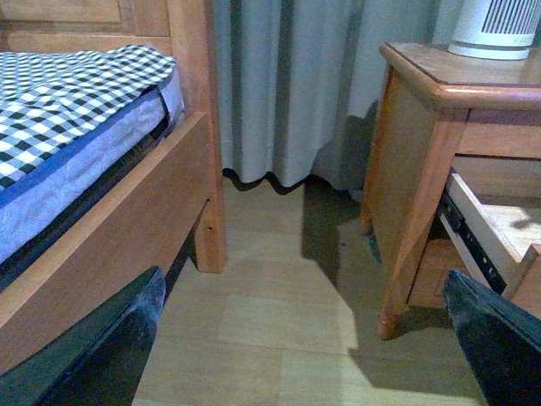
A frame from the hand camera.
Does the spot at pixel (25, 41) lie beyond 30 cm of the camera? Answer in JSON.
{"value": true}

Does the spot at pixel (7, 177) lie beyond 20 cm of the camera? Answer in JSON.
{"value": true}

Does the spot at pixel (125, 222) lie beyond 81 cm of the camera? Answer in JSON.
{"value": false}

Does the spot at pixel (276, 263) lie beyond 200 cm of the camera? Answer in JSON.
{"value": false}

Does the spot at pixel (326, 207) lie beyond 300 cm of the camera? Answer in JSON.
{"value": false}

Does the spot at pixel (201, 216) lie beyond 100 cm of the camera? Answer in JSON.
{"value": false}

